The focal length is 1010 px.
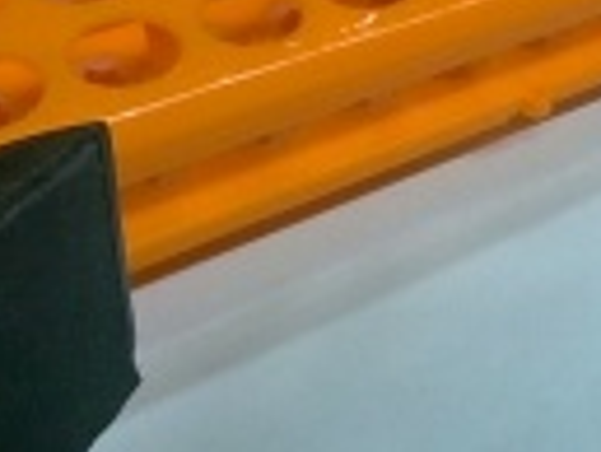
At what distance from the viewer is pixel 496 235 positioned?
0.700 ft

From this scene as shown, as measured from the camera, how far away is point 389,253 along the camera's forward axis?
8.30 inches

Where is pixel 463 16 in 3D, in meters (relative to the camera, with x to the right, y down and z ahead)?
(0.030, -0.039, 0.187)

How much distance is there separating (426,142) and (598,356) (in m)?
0.06

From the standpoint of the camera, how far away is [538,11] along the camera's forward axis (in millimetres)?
194

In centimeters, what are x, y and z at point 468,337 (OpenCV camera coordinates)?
(3.3, 2.2, 19.8)

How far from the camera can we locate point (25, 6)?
0.601 ft

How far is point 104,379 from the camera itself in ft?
0.29

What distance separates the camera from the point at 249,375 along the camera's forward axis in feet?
0.64

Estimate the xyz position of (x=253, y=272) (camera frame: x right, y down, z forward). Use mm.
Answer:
(-8, 9, 209)

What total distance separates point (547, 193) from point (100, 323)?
151 mm

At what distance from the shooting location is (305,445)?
0.19m

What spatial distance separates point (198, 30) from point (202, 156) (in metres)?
0.02

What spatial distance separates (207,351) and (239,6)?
0.209 ft

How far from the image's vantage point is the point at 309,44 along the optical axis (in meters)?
0.18

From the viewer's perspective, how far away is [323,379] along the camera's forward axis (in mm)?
194
